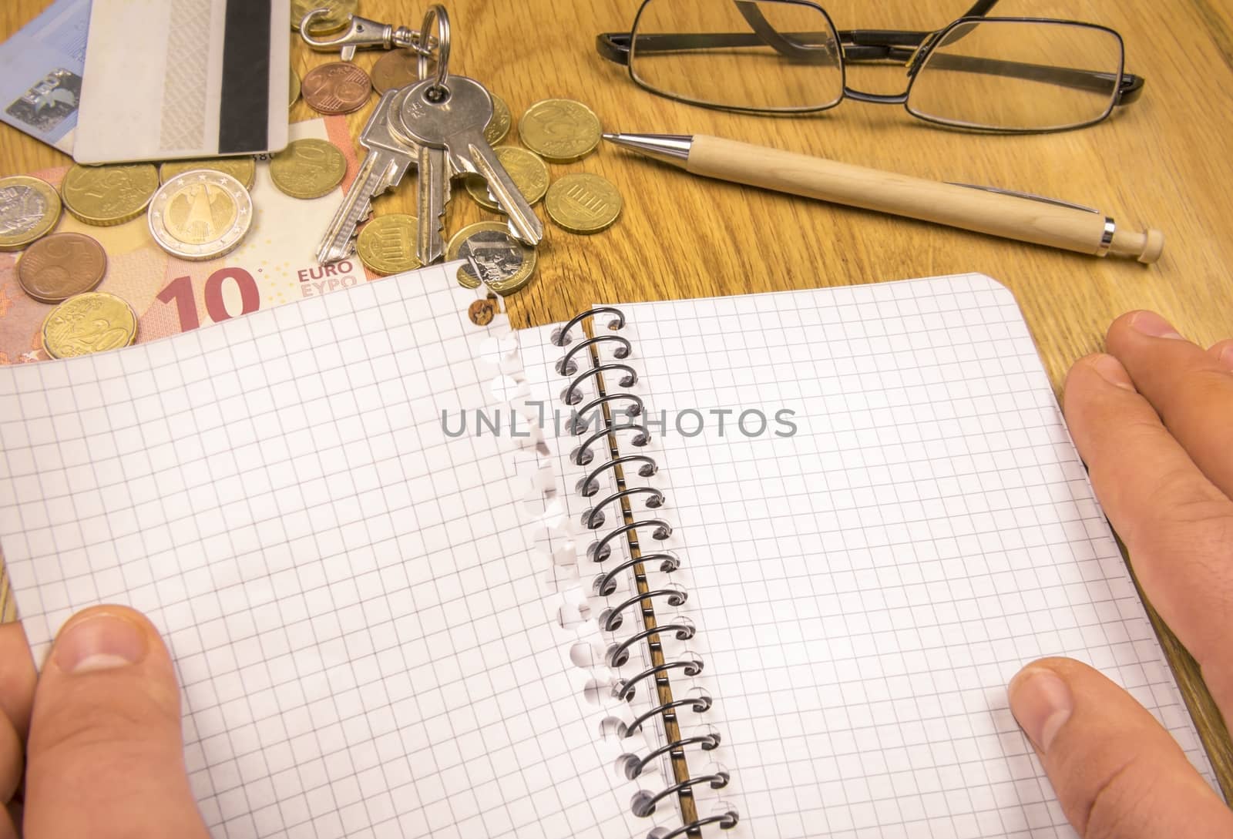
The span of the copper cent coin at (x=62, y=266) along its longest direction is 0.8 inches.
Side to side, the width of the silver coin at (x=200, y=215) is about 1.0 inches.
Tip to tip, the wooden pen measures about 5.6 inches.
The span of the eyeglass lens at (x=1019, y=76) along its longest direction is 2.2 inches.
The copper cent coin at (x=62, y=266) has a depth from the camera of 10.7 inches.
